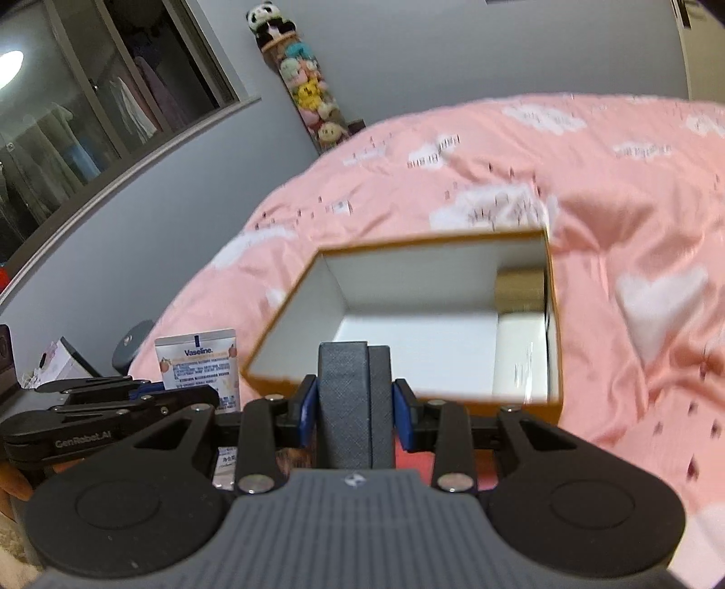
Compared with the point at (79, 271), is the point at (447, 99) closer to the camera? Write 1 for yes and 0 for no.

0

Range to the point at (363, 127), in inches? Tell me briefly.

Roughly 87.2 inches.

Range to the point at (70, 253), in inches? Answer in a sentence.

It's roughly 40.6 inches from the lens.

How much distance lies between the point at (359, 248) and the point at (70, 253), point to point, in inches? Tell me briefly.

Best guess: 53.0 inches.

How far is the point at (524, 311) from the point at (79, 271), in inches? Tell me briefly.

Best guess: 61.0 inches.

Which object, the point at (359, 248) or the point at (524, 311), has more distance to the camera? Tell me briefly.

the point at (359, 248)

